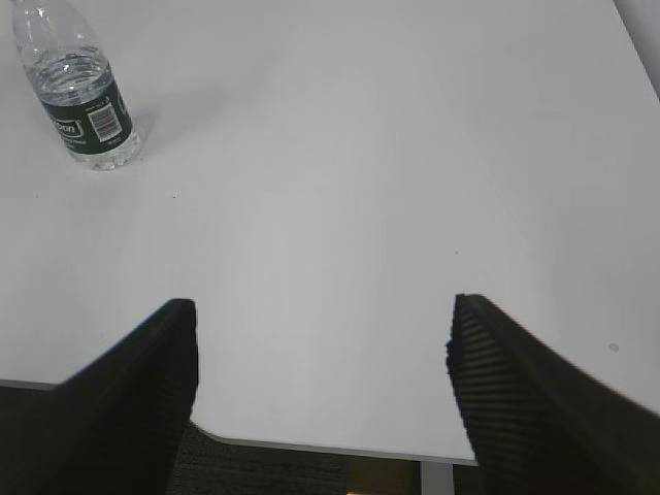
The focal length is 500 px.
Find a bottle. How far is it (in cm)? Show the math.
Position in the image: (86, 98)
Endpoints: (36, 96), (109, 63)
Size in the image = √((109 − 36)² + (96 − 63)²) = 80 px
Physical size ≈ 5.7 cm
Depth = focal length × physical size ÷ size in the image = 500 × 5.7 ÷ 80 = 35.6 cm
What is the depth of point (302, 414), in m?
0.33
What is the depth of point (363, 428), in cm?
32.7
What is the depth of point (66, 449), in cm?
6.5
